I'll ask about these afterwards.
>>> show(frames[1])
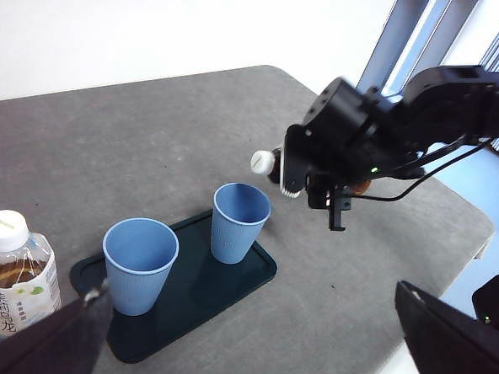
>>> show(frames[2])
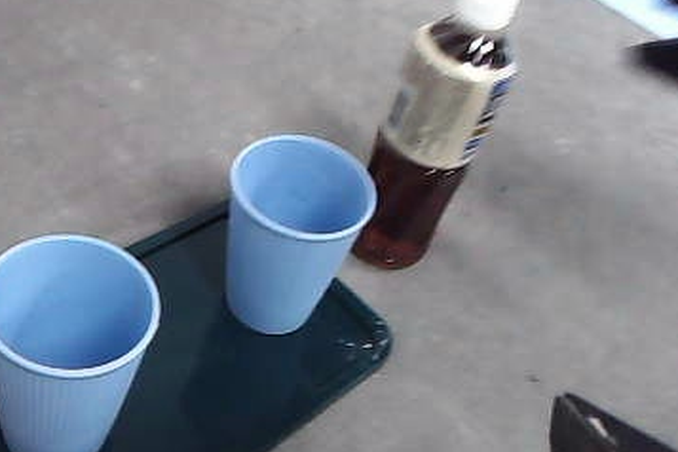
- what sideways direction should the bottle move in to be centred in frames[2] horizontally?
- left
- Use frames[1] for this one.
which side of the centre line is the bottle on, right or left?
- left
